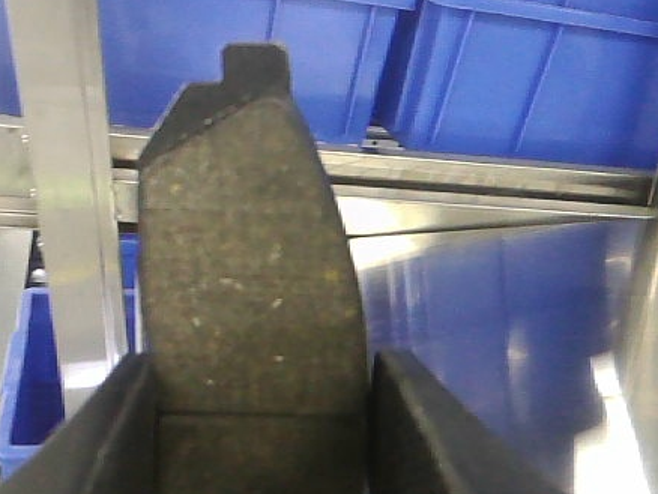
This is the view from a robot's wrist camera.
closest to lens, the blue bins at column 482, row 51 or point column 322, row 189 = Point column 322, row 189.
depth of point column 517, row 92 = 0.792m.
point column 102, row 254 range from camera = 0.638m.
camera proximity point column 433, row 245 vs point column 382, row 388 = Point column 382, row 388.
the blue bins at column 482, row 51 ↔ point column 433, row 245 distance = 0.212m.
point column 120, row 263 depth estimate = 0.649m.
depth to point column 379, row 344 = 0.554m.
